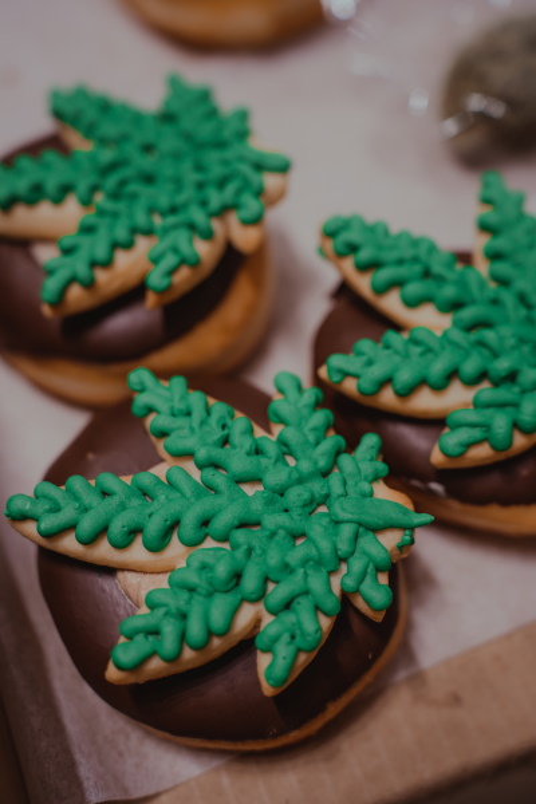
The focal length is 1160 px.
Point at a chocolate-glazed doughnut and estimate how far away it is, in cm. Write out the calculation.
Location: (227, 677)
Endpoints: (47, 473), (312, 730)
Size in pixels = √((312 − 47)² + (730 − 473)²) = 369 px
True size ≈ 8.6 cm
Distance = focal length × true size ÷ size in pixels = 1160 × 8.6 ÷ 369 = 27.0 cm
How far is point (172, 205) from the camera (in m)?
0.31
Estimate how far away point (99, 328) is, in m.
0.31
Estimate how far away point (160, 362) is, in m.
0.32
